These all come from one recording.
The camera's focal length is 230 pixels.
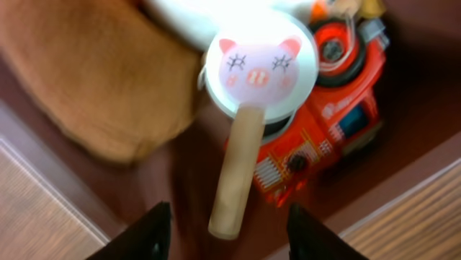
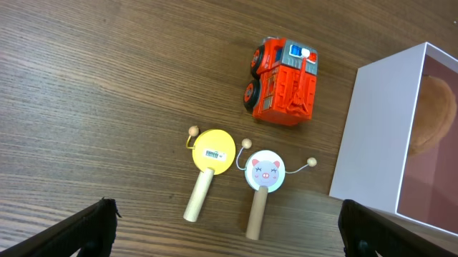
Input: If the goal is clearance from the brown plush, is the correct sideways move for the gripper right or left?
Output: left
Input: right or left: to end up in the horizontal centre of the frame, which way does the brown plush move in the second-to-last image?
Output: right
